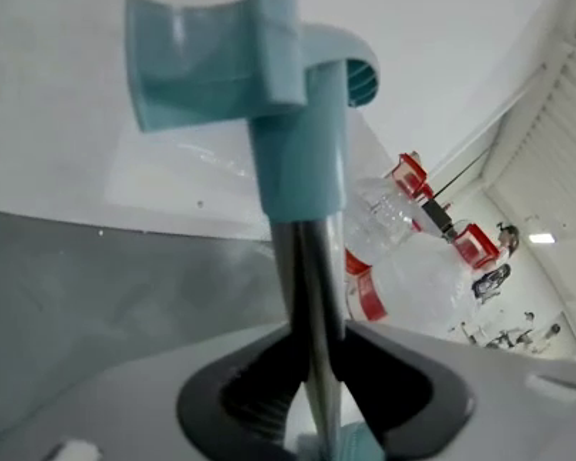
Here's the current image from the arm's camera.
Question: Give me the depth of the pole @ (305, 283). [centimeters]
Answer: The depth is 7.2 cm.

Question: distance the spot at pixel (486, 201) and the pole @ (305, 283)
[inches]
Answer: It's about 229.4 in.

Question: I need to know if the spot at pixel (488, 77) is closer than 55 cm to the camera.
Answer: No

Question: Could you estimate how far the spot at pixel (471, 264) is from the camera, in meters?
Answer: It's 0.436 m away.

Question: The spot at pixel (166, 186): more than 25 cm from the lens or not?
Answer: Yes

